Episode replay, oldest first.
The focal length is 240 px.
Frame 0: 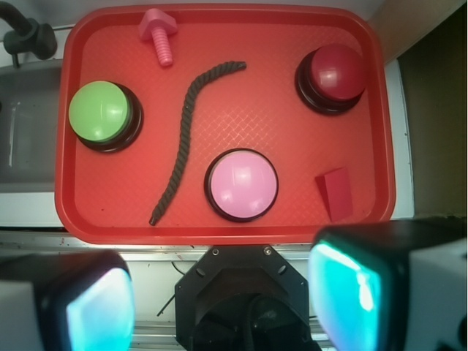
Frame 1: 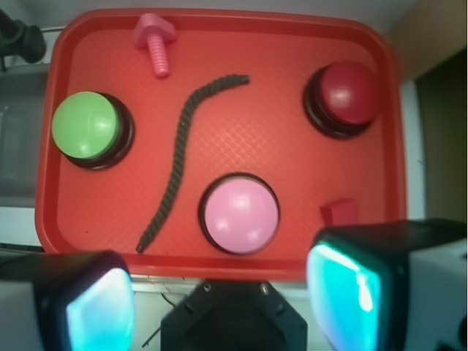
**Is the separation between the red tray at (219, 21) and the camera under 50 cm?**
yes

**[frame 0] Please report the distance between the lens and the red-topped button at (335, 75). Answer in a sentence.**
I'd estimate 27.1 cm.

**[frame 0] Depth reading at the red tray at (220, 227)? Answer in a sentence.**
I'd estimate 28.9 cm.

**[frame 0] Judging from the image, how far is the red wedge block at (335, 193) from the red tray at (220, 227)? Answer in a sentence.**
The distance is about 14.3 cm.

